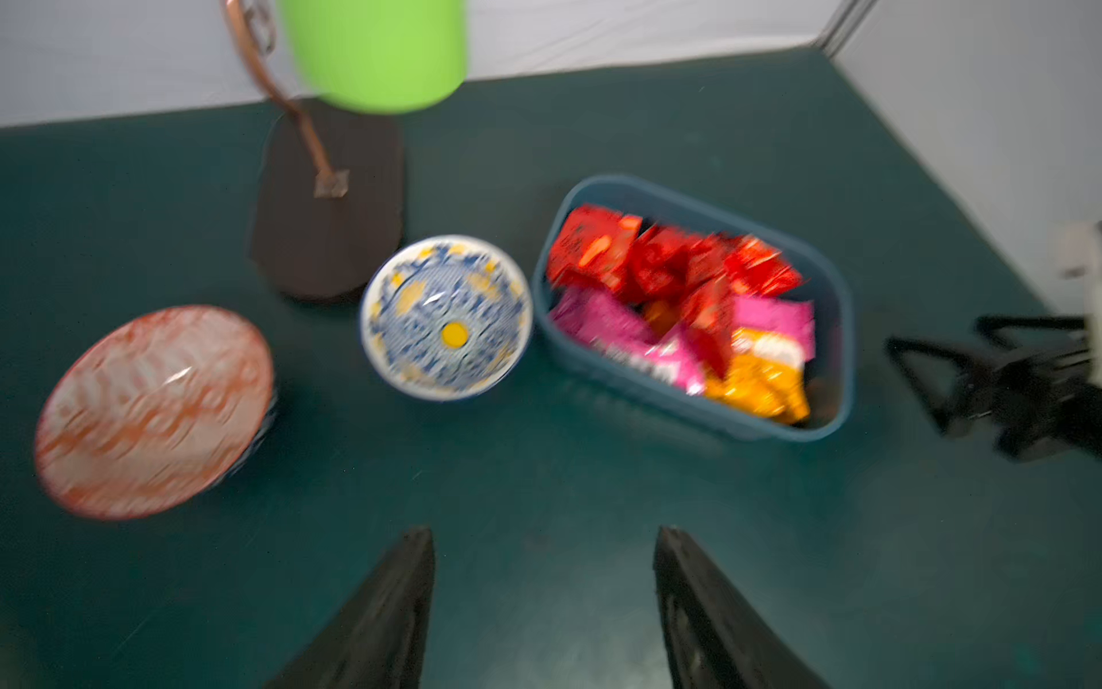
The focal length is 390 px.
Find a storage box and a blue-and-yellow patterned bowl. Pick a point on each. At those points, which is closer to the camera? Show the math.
Storage box: at (627, 380), depth ≈ 28.5 cm
Blue-and-yellow patterned bowl: at (447, 315), depth ≈ 31.3 cm
Comparison: 28.5 < 31.3
Closer to the camera: storage box
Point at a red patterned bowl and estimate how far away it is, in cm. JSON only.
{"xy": [153, 412], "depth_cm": 25.7}
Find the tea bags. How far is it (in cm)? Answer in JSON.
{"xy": [673, 298], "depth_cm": 32.5}
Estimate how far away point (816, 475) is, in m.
0.325
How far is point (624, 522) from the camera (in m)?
0.291
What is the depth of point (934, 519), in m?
0.323
